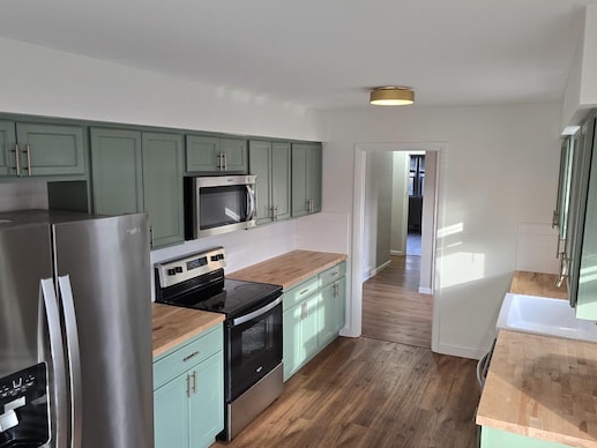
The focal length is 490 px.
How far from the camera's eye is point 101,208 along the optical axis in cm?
257

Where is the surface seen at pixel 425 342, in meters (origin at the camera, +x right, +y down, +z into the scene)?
(1.33, 1.23, 5.06)

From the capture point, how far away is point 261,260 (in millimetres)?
4654

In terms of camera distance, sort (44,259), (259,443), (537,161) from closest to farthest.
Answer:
1. (44,259)
2. (259,443)
3. (537,161)

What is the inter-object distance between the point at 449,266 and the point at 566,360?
2.12m

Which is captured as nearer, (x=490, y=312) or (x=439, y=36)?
(x=439, y=36)

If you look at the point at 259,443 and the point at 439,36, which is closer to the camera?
the point at 439,36

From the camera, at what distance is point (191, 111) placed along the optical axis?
3.26 metres

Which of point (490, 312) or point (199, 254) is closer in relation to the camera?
point (199, 254)

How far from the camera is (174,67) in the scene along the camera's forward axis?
9.06ft

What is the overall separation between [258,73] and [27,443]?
2.13 metres

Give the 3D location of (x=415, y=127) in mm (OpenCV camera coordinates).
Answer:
(1110, -917, 4616)

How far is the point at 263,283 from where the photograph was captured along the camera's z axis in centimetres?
386

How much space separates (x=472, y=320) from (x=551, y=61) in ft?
9.30

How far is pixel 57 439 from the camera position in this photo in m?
1.85

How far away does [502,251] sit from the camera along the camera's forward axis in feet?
14.4

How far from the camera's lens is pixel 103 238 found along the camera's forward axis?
200 cm

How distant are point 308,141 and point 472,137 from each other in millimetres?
1531

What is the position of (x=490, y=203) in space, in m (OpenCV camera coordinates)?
(1.74, -0.18, 4.38)

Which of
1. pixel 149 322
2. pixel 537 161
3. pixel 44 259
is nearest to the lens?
pixel 44 259

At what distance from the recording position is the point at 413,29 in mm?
1880

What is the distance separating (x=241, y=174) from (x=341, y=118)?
1683 millimetres

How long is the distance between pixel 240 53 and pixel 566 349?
2349 mm
